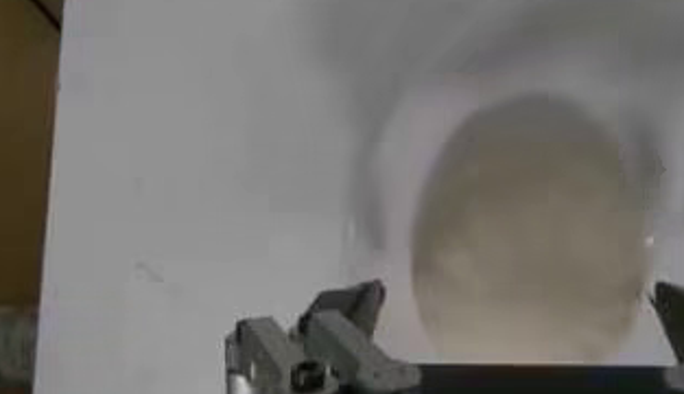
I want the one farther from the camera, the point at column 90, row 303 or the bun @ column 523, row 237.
The point at column 90, row 303, by depth.
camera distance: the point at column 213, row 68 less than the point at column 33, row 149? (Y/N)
Y
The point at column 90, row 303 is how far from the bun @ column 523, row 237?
That's roughly 175 mm.
